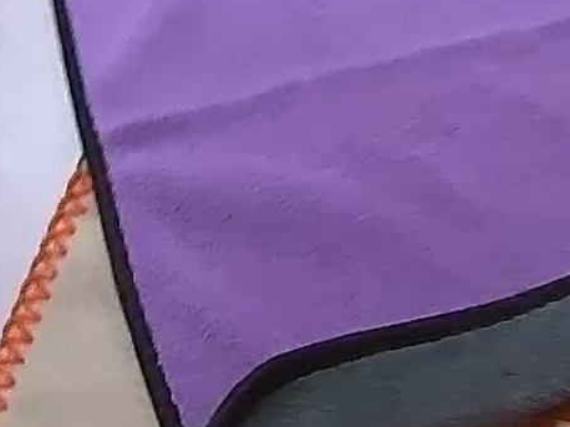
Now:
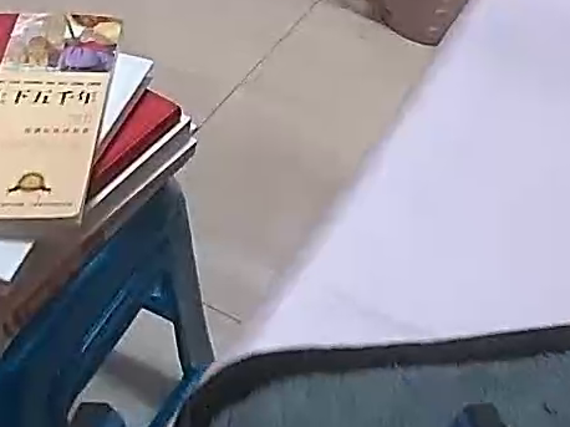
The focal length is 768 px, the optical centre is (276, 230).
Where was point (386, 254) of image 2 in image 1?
out of view
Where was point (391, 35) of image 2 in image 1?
out of view
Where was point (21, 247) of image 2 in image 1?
out of view
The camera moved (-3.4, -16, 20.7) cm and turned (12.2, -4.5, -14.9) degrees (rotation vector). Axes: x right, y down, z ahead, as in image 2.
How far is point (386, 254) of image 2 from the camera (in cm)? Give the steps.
In image 1: out of view, so can't triangulate
Depth ≈ 24.0 cm
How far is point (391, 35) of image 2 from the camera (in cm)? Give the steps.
In image 1: out of view, so can't triangulate
Depth ≈ 158.4 cm
